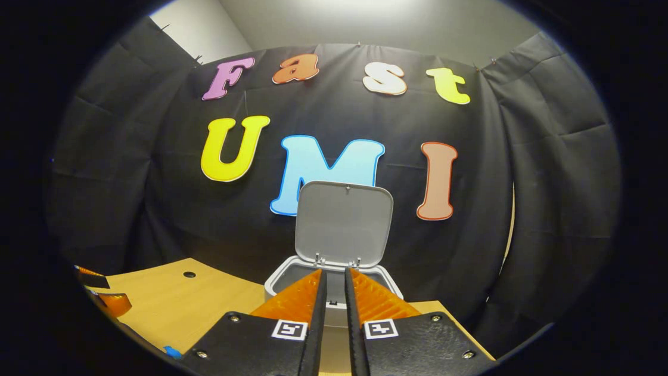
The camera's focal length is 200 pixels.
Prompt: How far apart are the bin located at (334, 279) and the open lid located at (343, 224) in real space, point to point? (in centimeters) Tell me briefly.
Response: 15 centimetres

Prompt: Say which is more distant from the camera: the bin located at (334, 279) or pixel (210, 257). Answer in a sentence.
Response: The more distant is pixel (210, 257).

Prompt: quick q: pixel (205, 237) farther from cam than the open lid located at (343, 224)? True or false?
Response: True

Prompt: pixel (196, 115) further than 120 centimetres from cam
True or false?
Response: False

